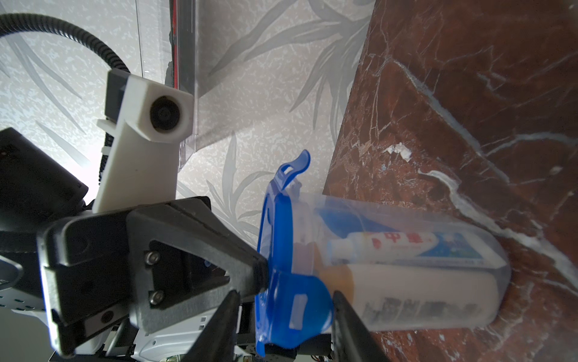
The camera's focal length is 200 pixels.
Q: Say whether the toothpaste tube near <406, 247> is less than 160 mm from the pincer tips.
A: Yes.
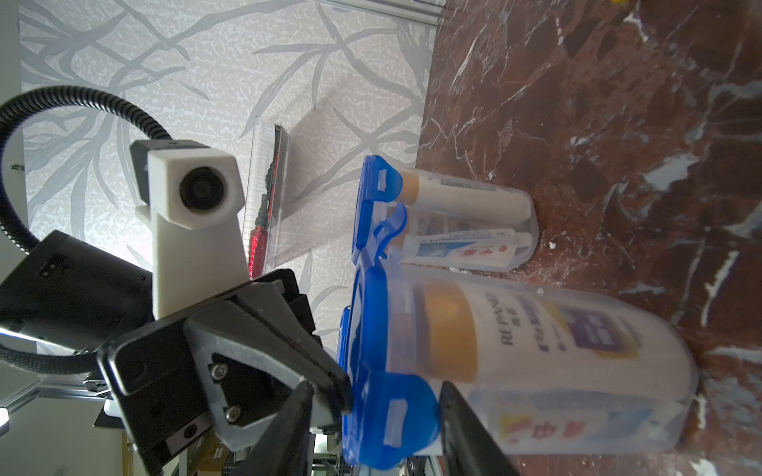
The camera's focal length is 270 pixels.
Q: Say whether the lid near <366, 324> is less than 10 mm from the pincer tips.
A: No.
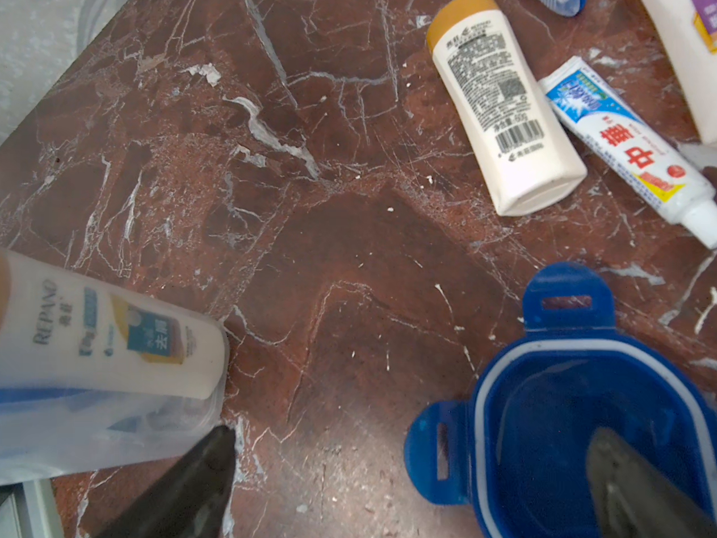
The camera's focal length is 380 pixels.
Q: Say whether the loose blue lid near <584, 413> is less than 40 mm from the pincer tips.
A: No.
